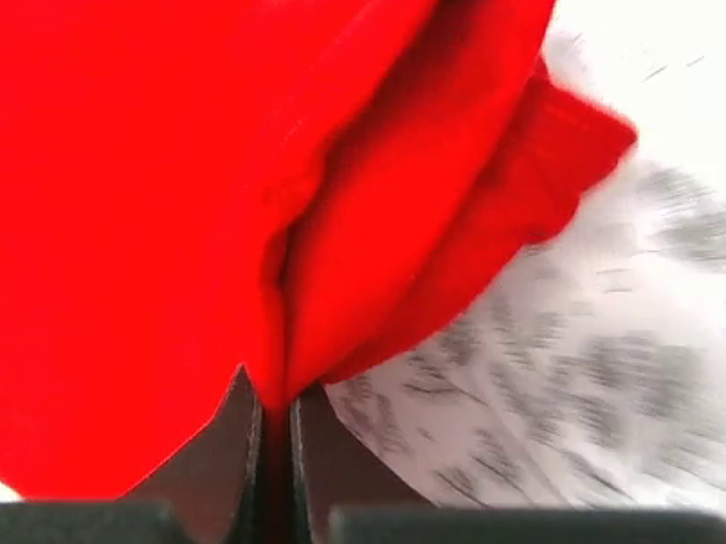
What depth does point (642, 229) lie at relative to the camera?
204 mm

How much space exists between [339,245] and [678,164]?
11.5 cm

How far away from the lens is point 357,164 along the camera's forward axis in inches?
5.33

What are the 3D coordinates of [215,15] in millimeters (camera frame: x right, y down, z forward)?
(-47, -81, 220)

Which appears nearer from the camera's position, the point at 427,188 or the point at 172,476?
the point at 172,476

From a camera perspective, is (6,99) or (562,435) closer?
(562,435)

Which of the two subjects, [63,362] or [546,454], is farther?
[63,362]

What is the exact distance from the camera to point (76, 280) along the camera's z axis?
24.8cm

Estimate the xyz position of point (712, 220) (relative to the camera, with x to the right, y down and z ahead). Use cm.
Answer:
(9.2, -1.3, 19.7)

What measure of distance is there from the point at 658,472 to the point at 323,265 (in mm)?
129

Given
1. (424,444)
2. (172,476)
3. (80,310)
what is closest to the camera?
(172,476)

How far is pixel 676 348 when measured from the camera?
0.660ft

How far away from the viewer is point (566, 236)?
0.211 m

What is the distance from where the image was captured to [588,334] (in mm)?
209

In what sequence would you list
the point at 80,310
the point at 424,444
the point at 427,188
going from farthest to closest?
the point at 80,310
the point at 424,444
the point at 427,188

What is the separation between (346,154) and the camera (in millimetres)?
136

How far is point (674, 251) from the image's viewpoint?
0.659 feet

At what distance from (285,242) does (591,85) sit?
12.0cm

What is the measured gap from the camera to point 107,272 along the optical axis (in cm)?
24.2

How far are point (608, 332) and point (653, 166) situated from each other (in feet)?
0.155

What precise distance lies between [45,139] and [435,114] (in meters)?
0.171

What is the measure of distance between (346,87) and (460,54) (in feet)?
0.088

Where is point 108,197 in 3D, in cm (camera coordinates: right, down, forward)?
(-8.9, -2.6, 24.0)
